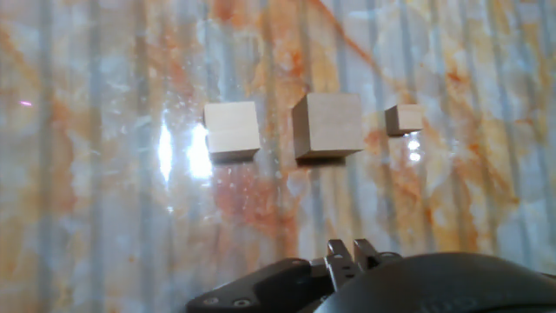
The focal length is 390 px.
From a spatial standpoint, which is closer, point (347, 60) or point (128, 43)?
point (128, 43)

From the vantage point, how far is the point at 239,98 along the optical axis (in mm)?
435

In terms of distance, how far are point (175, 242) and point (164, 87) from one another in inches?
6.36

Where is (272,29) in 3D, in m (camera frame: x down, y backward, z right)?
(-0.149, -0.456, -0.013)

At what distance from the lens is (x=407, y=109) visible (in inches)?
17.78

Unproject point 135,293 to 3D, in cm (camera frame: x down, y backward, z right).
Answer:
(13.1, -38.3, -14.4)

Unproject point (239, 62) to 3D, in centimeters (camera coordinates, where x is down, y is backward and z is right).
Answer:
(-10.8, -44.1, -5.0)

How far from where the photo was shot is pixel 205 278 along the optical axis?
40.0 cm

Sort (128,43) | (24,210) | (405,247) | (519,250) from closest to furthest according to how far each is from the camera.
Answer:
(24,210), (128,43), (405,247), (519,250)

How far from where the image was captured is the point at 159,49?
42.1 cm

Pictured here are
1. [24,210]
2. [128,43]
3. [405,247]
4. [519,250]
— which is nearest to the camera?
[24,210]

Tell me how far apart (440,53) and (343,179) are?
21.5 cm

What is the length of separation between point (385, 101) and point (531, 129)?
21.5 centimetres

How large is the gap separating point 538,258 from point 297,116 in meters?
0.36

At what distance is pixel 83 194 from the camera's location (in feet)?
1.26

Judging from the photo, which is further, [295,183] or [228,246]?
[295,183]

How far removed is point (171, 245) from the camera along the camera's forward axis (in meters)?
0.40

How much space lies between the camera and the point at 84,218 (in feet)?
1.25

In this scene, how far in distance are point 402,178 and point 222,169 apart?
0.701 feet

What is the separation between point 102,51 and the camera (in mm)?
406

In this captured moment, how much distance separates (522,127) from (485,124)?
0.06 metres

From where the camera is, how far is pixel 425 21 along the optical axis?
1.673ft

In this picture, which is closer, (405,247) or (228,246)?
(228,246)
